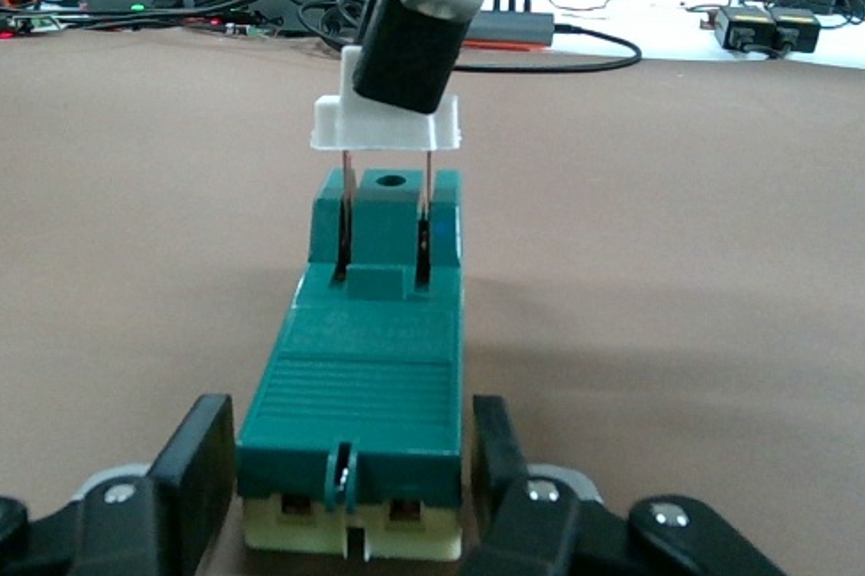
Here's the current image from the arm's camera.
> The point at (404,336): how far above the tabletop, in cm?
3.2 centimeters
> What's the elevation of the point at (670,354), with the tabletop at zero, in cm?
0.0 centimeters
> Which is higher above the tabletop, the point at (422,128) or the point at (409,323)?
The point at (422,128)
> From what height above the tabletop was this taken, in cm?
12.6 centimeters
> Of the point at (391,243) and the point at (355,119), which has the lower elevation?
The point at (391,243)
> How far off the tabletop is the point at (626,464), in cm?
0.0 centimeters
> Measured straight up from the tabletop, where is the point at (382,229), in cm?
4.3 centimeters
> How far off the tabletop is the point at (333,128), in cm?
6.8 centimeters
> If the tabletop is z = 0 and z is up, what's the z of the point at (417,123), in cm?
7.1 centimeters
